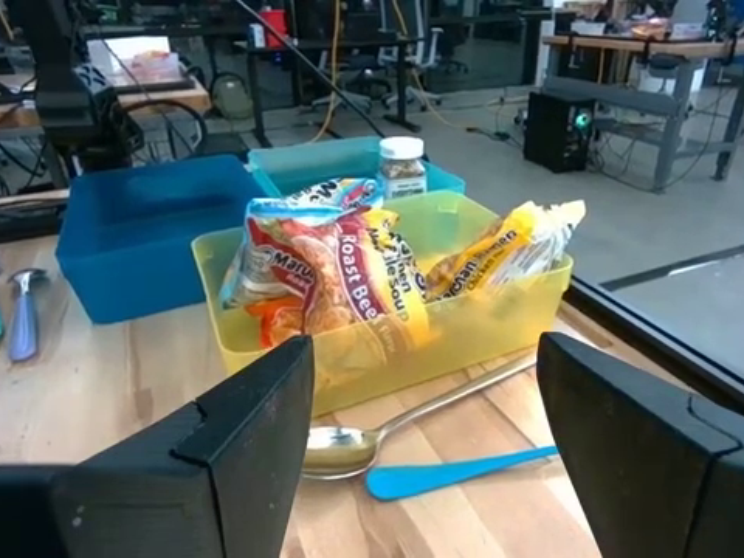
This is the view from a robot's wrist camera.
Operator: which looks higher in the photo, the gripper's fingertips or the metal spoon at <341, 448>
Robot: In the photo, the gripper's fingertips appear higher than the metal spoon at <341, 448>.
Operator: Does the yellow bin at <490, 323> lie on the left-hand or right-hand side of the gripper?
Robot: Easy: right.
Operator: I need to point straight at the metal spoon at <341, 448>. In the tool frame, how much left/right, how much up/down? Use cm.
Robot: Go 3.8cm to the left and 13.5cm down.
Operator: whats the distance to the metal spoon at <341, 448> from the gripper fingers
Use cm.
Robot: 19.5cm.
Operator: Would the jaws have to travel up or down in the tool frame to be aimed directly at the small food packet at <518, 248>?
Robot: Move down.
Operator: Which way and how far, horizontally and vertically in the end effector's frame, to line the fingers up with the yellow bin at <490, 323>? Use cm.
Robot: Move 5.9cm to the right and 9.8cm down.
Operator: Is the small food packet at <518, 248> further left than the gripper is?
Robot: no
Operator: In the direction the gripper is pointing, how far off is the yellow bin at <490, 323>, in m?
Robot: About 0.220m, forward only.
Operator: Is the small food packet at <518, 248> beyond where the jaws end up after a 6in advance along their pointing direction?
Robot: yes
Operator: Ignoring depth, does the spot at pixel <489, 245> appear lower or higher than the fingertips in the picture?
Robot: In the picture, the spot at pixel <489, 245> appears higher than the fingertips.
